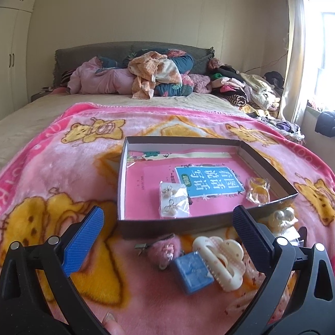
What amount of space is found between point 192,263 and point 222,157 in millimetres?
288

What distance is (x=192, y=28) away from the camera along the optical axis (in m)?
1.571

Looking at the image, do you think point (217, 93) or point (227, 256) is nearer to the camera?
point (227, 256)

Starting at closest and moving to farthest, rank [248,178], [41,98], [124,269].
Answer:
1. [124,269]
2. [248,178]
3. [41,98]

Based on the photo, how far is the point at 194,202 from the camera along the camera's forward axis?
0.794ft

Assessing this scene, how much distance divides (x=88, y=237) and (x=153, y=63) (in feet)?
4.057

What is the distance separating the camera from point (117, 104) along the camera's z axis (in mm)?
840

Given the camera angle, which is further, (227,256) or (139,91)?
(139,91)

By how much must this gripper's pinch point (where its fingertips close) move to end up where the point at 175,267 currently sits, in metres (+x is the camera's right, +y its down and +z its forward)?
(0.009, 0.069, 0.004)

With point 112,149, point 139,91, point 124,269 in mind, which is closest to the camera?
point 124,269

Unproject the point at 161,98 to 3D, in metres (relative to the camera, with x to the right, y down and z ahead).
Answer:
(-0.043, -0.472, 1.025)

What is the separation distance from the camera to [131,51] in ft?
5.065

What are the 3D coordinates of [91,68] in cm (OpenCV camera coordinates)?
(-80.4, -104.5, 130.9)

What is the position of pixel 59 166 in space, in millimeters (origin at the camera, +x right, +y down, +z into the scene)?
(-231, -2, 283)

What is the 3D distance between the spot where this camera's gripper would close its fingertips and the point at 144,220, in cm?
4.3

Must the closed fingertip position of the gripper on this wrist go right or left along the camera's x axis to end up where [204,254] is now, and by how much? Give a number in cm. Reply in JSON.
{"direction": "right", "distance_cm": 4.0}

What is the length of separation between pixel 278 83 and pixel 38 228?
8.027ft

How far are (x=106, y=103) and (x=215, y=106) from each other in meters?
0.706

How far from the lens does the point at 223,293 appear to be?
127 millimetres

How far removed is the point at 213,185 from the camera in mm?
277

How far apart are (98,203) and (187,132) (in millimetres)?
360

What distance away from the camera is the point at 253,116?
149.0 cm

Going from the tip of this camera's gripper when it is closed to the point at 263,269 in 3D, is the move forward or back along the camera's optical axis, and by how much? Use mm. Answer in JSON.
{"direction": "back", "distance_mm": 74}

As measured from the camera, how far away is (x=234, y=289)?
0.114m

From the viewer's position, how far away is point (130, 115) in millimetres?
557

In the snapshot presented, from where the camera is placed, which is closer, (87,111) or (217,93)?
(87,111)

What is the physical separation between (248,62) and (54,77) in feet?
9.525
